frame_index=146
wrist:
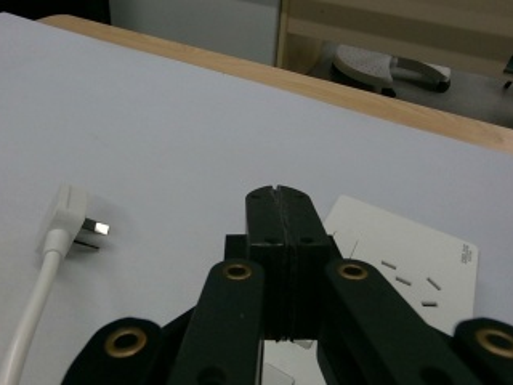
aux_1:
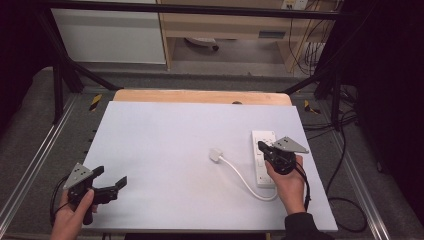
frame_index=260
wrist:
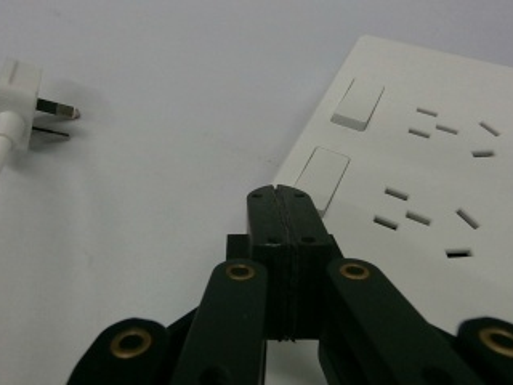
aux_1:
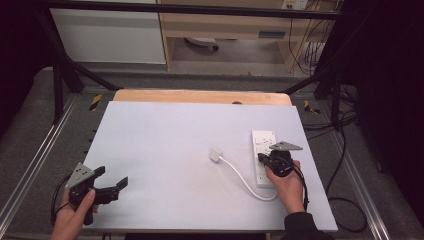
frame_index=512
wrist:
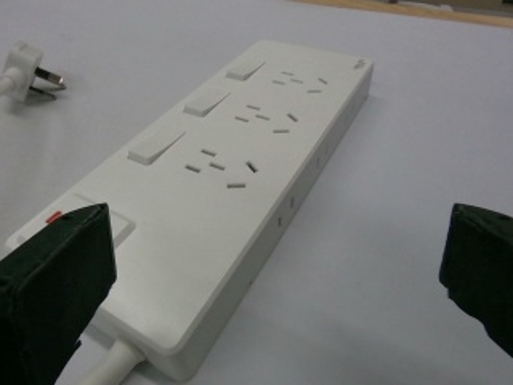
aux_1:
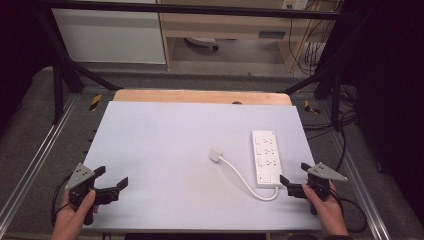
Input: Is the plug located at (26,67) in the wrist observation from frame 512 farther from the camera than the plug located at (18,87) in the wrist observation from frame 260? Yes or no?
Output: Yes.
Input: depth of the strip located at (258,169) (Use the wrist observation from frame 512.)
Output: Roughly 15.7 cm.
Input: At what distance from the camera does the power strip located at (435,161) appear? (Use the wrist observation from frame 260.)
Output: Roughly 13.0 cm.
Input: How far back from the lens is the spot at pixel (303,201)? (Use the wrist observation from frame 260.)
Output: Roughly 10.1 cm.
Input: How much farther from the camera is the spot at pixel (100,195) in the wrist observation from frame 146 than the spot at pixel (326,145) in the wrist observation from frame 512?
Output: 6.7 cm.
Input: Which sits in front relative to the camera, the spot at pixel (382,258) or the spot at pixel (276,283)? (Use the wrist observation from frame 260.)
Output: The spot at pixel (276,283).
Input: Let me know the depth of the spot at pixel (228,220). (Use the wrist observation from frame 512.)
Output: Roughly 13.6 cm.
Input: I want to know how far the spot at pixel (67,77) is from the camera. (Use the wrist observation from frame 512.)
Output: Roughly 27.4 cm.
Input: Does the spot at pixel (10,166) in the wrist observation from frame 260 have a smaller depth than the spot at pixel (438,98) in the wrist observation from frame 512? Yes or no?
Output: Yes.
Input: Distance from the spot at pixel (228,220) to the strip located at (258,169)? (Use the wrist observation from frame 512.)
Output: Roughly 3.2 cm.
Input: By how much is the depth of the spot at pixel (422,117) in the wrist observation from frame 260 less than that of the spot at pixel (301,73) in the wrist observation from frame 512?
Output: 7.7 cm.
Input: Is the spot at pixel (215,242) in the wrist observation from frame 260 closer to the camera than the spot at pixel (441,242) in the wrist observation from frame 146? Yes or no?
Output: Yes.
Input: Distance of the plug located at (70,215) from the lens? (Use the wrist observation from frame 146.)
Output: Roughly 18.6 cm.
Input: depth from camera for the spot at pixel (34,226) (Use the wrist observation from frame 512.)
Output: Roughly 12.2 cm.
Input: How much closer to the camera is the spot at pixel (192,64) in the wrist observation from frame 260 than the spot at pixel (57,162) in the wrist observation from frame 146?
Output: 6.7 cm.
